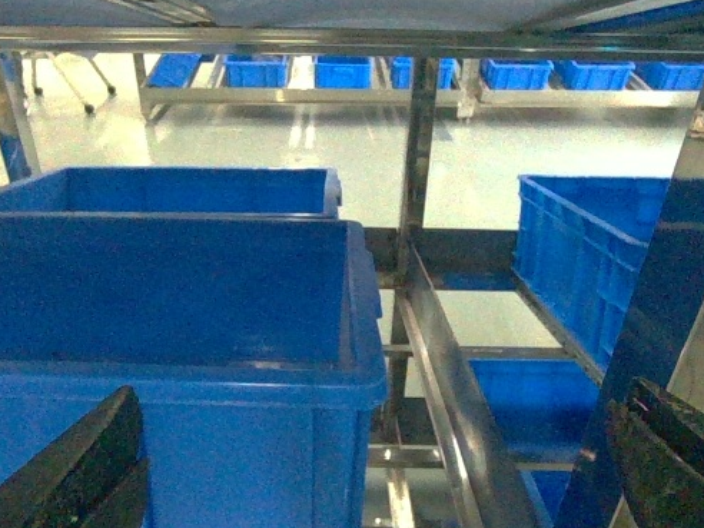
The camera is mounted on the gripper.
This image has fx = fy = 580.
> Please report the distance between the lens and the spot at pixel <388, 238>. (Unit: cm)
101.6 centimetres.
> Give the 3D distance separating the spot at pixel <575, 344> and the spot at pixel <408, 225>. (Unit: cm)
35.0 centimetres.
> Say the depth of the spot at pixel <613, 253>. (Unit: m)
0.638 metres.
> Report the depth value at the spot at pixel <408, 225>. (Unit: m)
0.991 metres.
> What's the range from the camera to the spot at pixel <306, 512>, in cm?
35.2 centimetres.
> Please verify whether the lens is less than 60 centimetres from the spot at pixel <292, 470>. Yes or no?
Yes.
